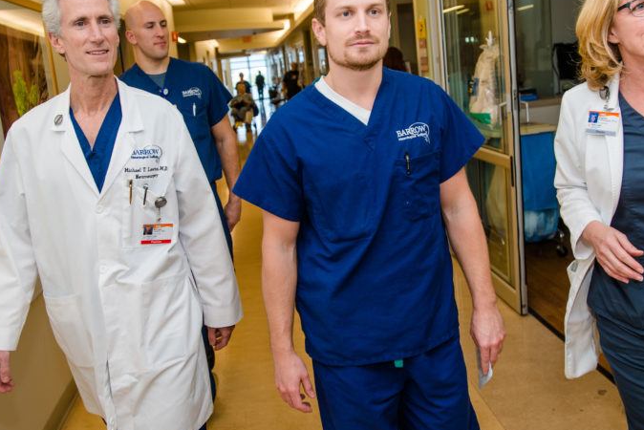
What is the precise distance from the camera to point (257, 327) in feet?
13.0

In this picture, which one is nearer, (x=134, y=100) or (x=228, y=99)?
(x=134, y=100)

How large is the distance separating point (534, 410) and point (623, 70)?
5.41 feet

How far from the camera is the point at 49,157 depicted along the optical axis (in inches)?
65.7

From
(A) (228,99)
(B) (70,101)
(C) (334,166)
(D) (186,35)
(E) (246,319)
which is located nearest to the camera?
(C) (334,166)

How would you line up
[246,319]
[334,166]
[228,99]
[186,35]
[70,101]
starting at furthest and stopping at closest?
[186,35], [246,319], [228,99], [70,101], [334,166]

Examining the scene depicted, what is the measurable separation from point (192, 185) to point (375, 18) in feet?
2.40

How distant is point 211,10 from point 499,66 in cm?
835

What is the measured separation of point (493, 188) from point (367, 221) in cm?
277

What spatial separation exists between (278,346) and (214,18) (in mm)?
10230

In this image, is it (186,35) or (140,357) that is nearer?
(140,357)

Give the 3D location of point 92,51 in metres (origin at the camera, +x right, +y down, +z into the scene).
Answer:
(-0.67, -0.48, 1.70)

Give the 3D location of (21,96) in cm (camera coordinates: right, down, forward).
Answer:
(-152, -60, 296)

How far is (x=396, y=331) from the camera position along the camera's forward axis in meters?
1.55

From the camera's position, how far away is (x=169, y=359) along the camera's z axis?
5.59ft

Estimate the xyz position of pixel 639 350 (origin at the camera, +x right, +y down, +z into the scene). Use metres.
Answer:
(0.83, 0.35, 1.65)

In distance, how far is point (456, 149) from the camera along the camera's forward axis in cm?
164

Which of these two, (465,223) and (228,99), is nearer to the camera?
(465,223)

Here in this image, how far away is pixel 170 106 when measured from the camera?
186 cm

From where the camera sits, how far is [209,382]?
1.90 metres

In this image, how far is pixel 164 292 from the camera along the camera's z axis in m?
1.71

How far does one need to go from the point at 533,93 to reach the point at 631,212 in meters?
3.64

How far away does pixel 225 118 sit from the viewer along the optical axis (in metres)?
3.12
